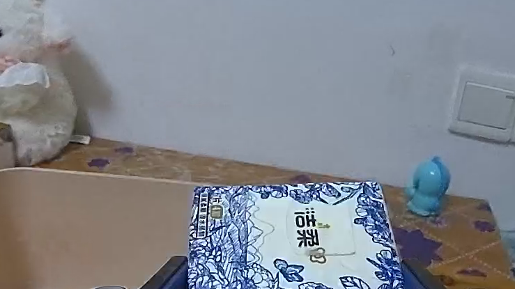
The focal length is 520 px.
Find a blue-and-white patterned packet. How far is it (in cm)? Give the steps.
Position in the image: (301, 256)
Endpoints: (188, 261), (397, 253)
Span in the image = sqrt((397 - 188)^2 + (261 - 253)^2) = 209 px
Physical span: about 5.5 cm
Depth = focal length * physical span / span in the image = 520 * 5.5 / 209 = 13.7 cm
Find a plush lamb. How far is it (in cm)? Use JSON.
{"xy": [19, 67], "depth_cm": 59.5}
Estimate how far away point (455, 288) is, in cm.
48.5
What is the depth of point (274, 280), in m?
0.129
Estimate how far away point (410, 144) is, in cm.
67.9
